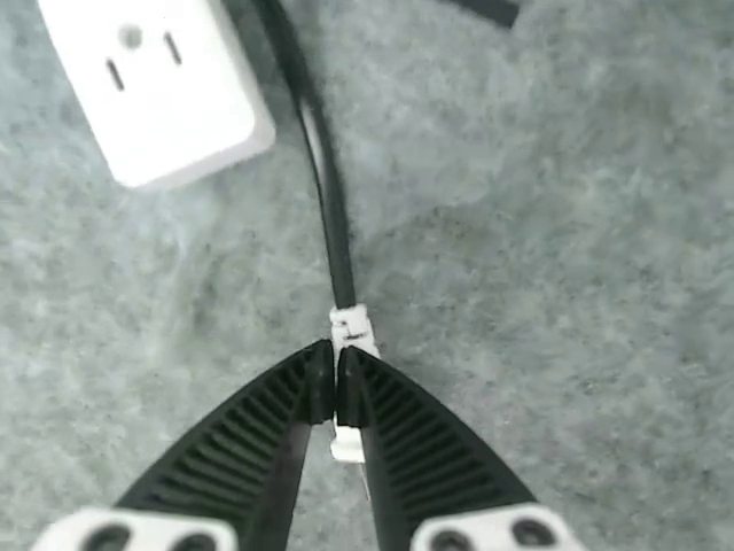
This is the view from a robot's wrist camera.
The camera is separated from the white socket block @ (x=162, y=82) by 3.8 inches.
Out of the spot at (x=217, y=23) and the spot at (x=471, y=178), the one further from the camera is the spot at (x=471, y=178).
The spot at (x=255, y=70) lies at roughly 4.6 inches from the camera.
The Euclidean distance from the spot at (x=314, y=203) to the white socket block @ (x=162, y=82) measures 1.6 inches.
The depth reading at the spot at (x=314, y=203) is 4.9 inches.
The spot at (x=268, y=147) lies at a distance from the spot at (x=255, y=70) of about 0.7 inches.
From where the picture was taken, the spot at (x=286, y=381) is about 4.4 inches away.
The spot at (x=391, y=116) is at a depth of 4.7 inches.
